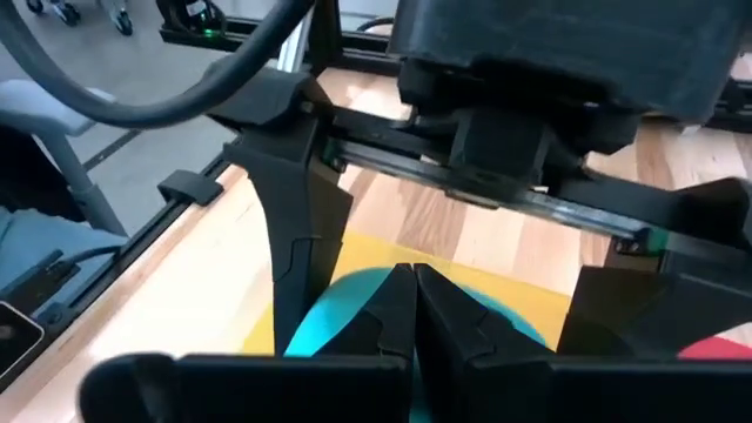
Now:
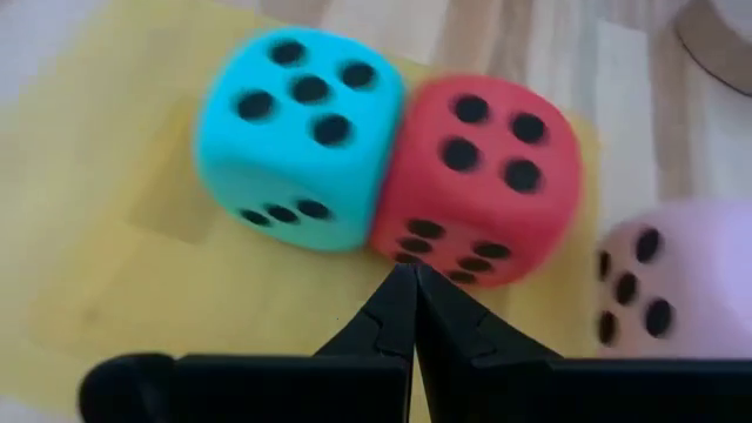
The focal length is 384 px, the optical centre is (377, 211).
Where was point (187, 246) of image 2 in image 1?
out of view
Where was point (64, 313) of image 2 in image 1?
out of view
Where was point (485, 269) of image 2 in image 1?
out of view
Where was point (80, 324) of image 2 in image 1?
out of view
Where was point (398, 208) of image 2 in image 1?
out of view
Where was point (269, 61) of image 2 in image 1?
hidden
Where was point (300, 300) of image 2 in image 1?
out of view
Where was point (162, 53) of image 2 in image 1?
hidden
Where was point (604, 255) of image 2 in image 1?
out of view
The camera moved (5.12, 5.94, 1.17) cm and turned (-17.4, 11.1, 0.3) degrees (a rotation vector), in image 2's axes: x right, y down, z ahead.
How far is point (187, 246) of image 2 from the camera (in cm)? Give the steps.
Same point in image 1: out of view, so can't triangulate
Depth by eye ~ 20.7 cm
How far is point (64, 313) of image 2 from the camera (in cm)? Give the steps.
Same point in image 1: out of view, so can't triangulate
Depth by eye ~ 18.6 cm
